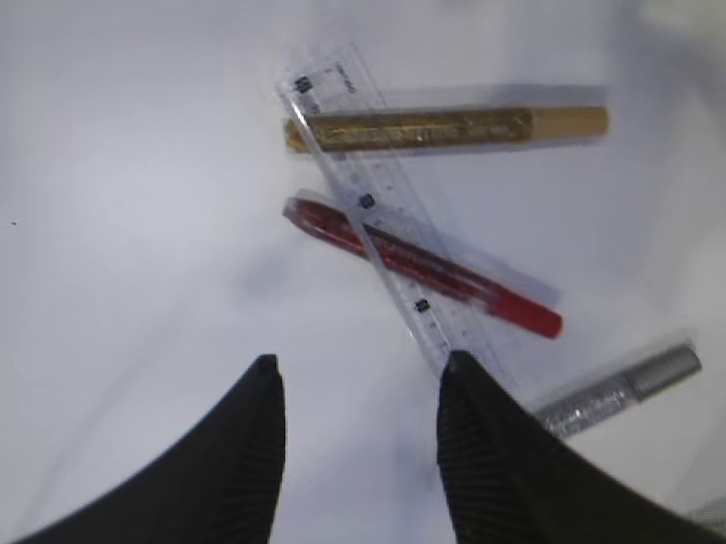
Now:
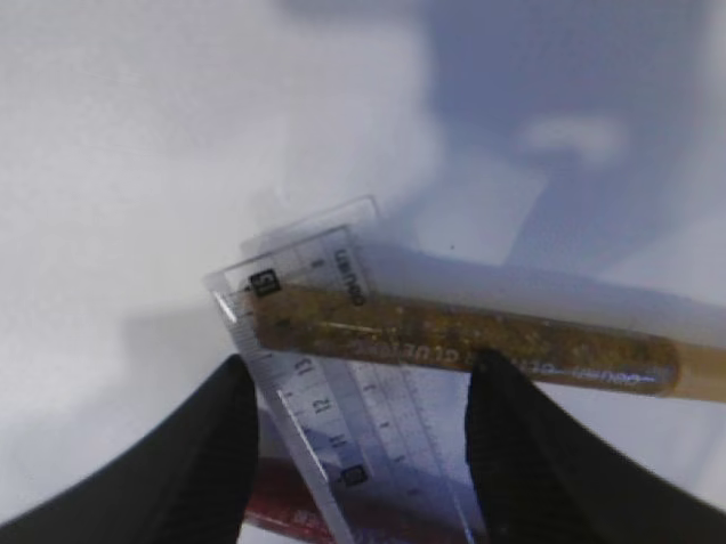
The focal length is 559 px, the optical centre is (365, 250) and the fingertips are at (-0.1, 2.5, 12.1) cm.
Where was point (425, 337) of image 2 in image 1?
[381, 127]
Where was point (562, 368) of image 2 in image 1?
[462, 132]
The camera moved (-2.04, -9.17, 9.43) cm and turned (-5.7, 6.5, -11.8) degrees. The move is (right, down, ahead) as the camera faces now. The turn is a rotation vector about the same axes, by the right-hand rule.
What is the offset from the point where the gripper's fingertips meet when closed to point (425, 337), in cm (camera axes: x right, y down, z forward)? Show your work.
Same point in image 1: (381, 127)
Lens distortion: small
With the camera's turn undone = (381, 127) rotated by (5.7, -6.5, 11.8) degrees = (349, 67)
Disparity in y = 67 − 337 = -270 px
Pixels from centre = 67 − 250 = -183 px
Depth = (focal length × move down − pixels from centre × move ahead) / disparity = (559 × (-9.17) − (-183) × 9.43) / (-270) = (-5126.03 − (-1725.69)) / (-270) = -3400.34 / (-270) = 12.6 cm
Right of the camera = (x − centre x) × depth / focal length = (425 − 365) × 12.6 / 559 = 1.4 cm
Down from the camera = (y − centre y) × depth / focal length = (337 − 250) × 12.6 / 559 = 2.0 cm
From the fingertips = (right, down, depth) − fingertips = (1.4, 2.0, 12.6) − (-0.1, 2.5, 12.1) = (1.5, -0.5, 0.5) cm
Between the fingers? maybe
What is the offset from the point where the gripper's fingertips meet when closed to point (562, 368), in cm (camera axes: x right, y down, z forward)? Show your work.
Same point in image 1: (462, 132)
Lens distortion: small
With the camera's turn undone = (462, 132) rotated by (5.7, -6.5, 11.8) degrees = (428, 91)
Disparity in y = 91 − 368 = -277 px
Pixels from centre = 91 − 250 = -159 px
Depth = (focal length × move down − pixels from centre × move ahead) / disparity = (559 × (-9.17) − (-159) × 9.43) / (-277) = (-5126.03 − (-1499.37)) / (-277) = -3626.66 / (-277) = 13.1 cm
Right of the camera = (x − centre x) × depth / focal length = (562 − 365) × 13.1 / 559 = 4.6 cm
Down from the camera = (y − centre y) × depth / focal length = (368 − 250) × 13.1 / 559 = 2.8 cm
From the fingertips = (right, down, depth) − fingertips = (4.6, 2.8, 13.1) − (-0.1, 2.5, 12.1) = (4.7, 0.3, 1.0) cm
Between the fingers? maybe
